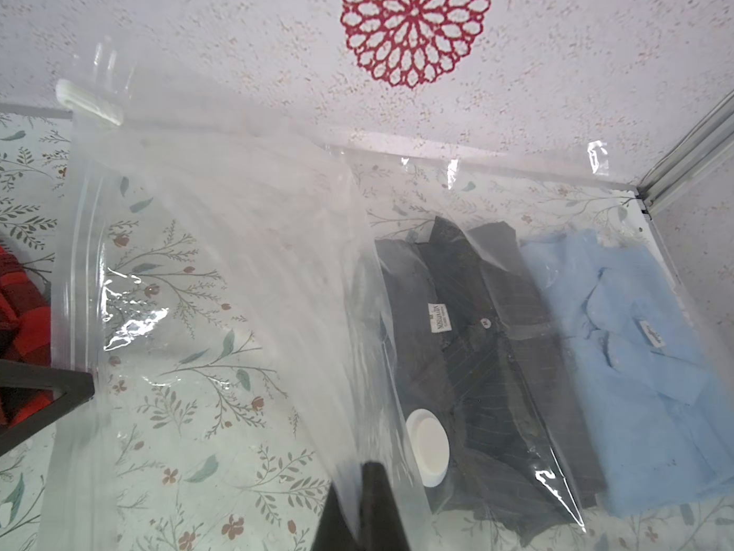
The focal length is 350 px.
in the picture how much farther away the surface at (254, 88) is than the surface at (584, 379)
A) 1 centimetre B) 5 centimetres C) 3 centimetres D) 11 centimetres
D

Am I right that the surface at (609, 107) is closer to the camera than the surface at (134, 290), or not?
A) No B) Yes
A

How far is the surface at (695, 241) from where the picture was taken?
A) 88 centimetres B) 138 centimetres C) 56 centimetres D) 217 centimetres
C

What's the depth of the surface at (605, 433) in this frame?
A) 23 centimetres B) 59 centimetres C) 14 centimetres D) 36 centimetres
D

